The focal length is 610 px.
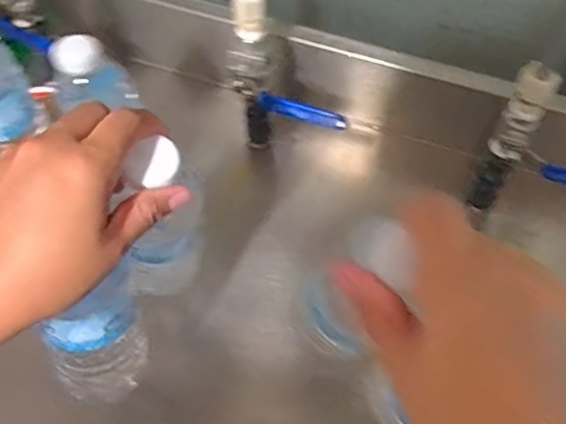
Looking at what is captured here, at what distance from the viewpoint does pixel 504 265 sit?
21.6cm

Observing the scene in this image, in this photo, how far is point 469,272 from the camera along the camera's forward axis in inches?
8.62

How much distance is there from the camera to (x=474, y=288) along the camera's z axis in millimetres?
218

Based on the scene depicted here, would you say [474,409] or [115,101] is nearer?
[474,409]

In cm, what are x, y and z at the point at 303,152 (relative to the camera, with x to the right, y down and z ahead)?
(2.3, -6.5, 65.7)

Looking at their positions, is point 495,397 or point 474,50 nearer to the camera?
point 495,397

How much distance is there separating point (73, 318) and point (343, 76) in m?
0.453

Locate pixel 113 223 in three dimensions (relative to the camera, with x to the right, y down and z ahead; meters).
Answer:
(-0.082, 0.005, 0.305)

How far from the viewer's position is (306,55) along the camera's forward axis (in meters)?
0.670

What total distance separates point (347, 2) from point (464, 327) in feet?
1.659

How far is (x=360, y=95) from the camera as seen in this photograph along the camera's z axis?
2.384ft

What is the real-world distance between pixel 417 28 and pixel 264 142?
0.715ft

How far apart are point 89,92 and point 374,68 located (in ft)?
1.122

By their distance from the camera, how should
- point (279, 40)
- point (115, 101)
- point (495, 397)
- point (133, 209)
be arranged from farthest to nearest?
point (279, 40), point (115, 101), point (133, 209), point (495, 397)

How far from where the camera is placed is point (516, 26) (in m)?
0.652

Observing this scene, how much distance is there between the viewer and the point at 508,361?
0.216 meters

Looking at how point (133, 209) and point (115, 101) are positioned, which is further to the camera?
point (115, 101)

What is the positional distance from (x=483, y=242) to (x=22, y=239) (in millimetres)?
205

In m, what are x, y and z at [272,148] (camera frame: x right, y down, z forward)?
(-0.010, -0.070, 0.665)

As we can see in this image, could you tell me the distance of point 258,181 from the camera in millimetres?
683

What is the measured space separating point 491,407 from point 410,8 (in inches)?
21.14

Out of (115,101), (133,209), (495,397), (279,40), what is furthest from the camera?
(279,40)

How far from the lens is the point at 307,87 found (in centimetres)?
70.6
